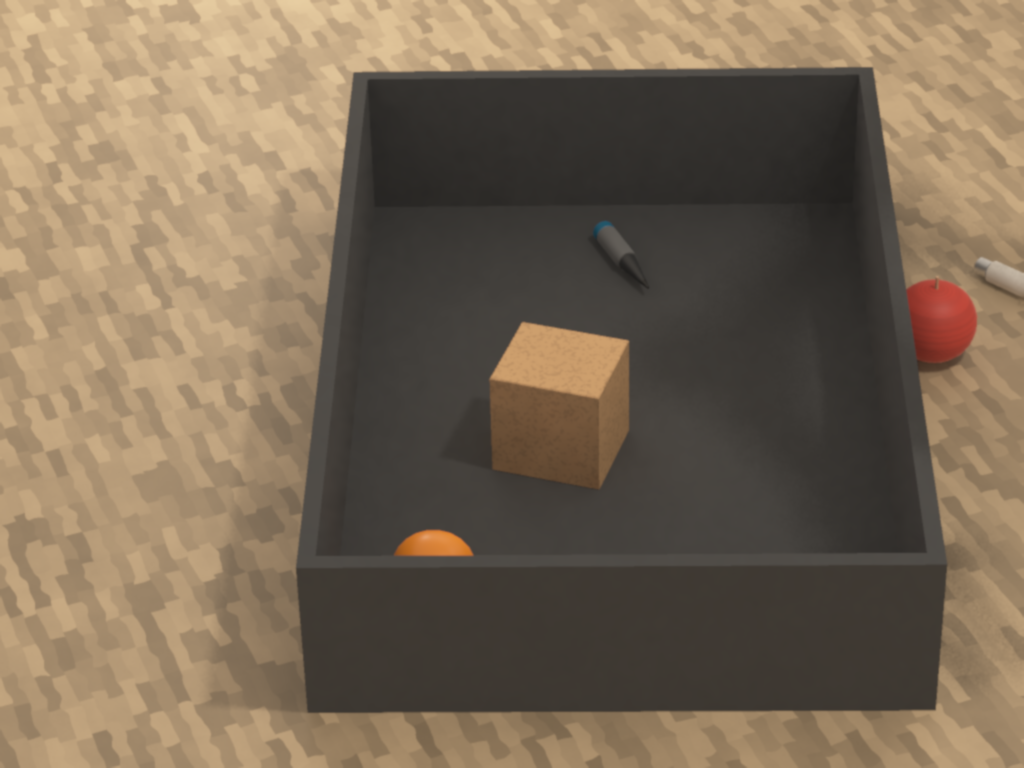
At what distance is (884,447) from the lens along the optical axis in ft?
7.175

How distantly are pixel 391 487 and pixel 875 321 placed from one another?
0.377 meters

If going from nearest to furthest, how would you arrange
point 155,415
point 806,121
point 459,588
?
point 459,588 < point 155,415 < point 806,121

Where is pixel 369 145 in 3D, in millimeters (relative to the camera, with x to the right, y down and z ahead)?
(-110, -185, 2402)

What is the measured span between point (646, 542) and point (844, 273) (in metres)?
0.359

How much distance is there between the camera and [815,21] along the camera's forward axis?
105.64 inches

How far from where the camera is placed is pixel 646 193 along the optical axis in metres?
2.442

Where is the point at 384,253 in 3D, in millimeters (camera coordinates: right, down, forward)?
(-99, -101, 2401)

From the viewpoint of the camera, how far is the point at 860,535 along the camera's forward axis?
6.921ft

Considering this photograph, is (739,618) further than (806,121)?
No

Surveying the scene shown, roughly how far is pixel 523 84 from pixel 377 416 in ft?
1.035

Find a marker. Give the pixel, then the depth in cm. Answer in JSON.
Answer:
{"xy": [619, 251], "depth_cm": 236.8}

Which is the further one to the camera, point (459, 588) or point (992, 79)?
point (992, 79)

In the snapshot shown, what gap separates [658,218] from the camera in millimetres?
2432

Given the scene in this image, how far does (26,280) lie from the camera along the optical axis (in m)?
2.387

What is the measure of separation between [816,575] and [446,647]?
237 millimetres

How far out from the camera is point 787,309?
2.328 m

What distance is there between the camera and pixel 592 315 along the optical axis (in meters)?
2.327
